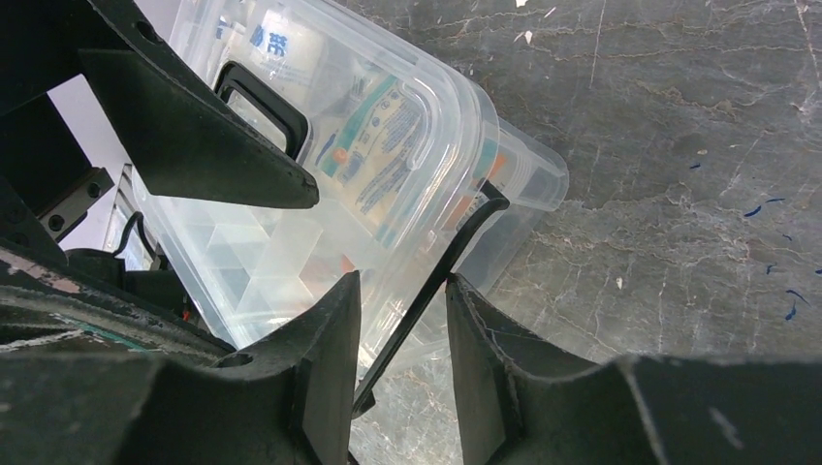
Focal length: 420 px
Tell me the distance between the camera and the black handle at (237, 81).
Roughly 8.2 inches.
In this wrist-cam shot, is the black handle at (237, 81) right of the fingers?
No.
